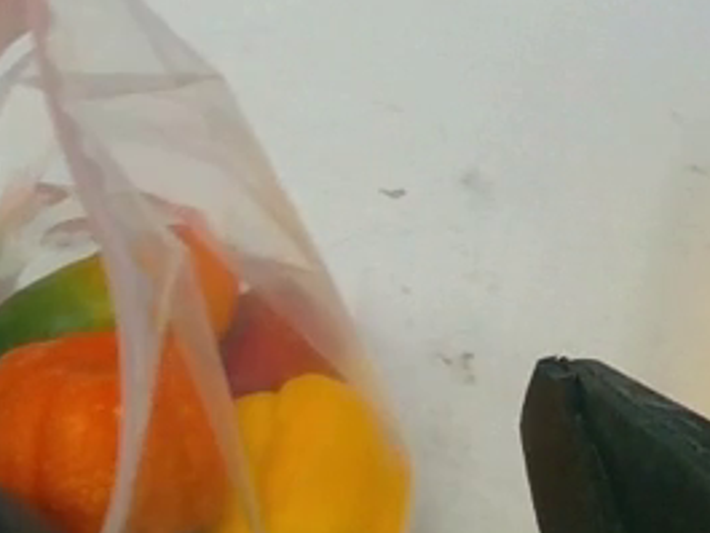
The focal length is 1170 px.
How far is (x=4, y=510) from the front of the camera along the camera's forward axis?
26.0 centimetres

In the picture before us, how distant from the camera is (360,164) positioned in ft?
1.89

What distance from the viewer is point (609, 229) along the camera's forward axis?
0.55m

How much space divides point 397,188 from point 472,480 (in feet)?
0.49

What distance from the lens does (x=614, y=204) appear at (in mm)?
556

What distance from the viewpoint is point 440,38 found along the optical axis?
24.32 inches

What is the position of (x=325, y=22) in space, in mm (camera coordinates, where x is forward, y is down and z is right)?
(628, -132, -17)

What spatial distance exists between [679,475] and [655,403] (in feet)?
0.06

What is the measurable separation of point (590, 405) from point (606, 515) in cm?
1.2

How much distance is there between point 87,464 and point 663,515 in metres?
0.23

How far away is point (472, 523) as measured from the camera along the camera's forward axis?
0.48 meters

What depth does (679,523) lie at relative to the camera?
0.11m

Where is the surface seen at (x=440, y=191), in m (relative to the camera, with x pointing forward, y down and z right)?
(0.566, -0.036, 0.039)

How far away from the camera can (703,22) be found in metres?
0.62

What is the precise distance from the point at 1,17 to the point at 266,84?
0.38m

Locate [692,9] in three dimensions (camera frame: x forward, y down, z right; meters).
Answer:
(0.621, -0.133, 0.172)

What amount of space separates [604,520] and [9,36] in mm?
164

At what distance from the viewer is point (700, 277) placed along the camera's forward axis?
534 millimetres
